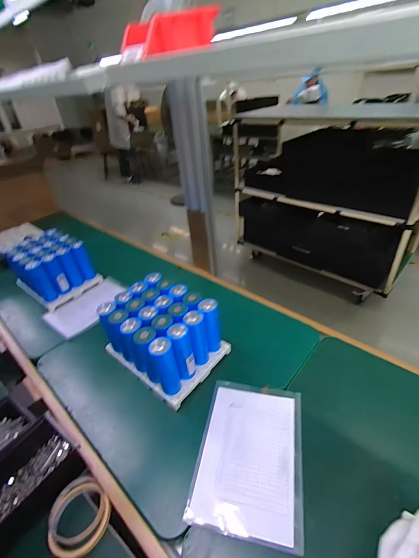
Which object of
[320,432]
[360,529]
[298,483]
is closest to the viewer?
[360,529]

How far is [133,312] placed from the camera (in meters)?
0.57

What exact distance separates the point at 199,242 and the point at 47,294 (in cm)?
50.1

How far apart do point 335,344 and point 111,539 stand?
566 mm

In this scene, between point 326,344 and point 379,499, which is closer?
point 379,499

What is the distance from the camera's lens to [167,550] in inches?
16.04

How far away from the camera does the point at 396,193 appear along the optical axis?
2.28m

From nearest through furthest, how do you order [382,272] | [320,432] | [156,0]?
1. [320,432]
2. [156,0]
3. [382,272]

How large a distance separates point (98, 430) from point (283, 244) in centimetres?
196.2

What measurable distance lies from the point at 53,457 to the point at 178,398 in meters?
0.24

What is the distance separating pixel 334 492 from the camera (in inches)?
16.23

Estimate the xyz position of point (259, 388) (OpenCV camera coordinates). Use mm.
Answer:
(103, 224, 570)

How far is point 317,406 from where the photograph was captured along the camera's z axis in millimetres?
526

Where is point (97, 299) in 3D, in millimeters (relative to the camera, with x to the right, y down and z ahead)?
(-367, 64, 918)

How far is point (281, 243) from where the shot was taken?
2.23 m

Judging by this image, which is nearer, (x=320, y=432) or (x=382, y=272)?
(x=320, y=432)

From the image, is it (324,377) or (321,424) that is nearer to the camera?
(321,424)

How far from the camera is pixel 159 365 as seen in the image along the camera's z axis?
1.650ft

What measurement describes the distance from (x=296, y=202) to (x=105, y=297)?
1.54 metres

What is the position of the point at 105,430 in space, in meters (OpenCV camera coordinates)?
(-0.194, 0.283, 0.528)

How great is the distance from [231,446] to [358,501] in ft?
0.64

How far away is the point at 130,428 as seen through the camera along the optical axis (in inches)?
21.45

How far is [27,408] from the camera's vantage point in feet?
1.92
